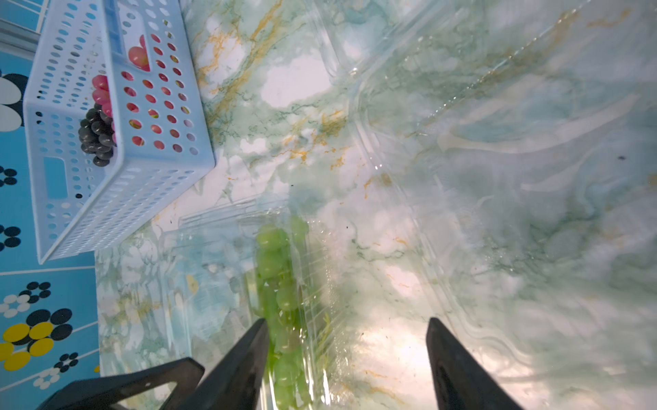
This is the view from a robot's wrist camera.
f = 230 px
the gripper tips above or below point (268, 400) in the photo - Above.
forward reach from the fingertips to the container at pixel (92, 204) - 13.6 cm.
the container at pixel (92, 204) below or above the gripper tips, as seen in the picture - Above.
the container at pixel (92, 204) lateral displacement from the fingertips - Left by 24.8 cm.
